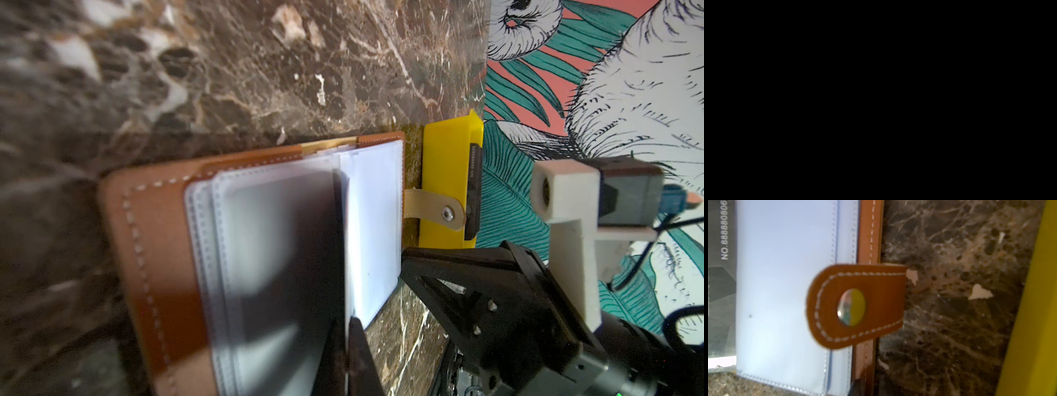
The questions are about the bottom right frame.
(1) The open card holder at 785,254: nearer than 5 centimetres to the end effector's fingertips? Answer yes or no.
Solution: No
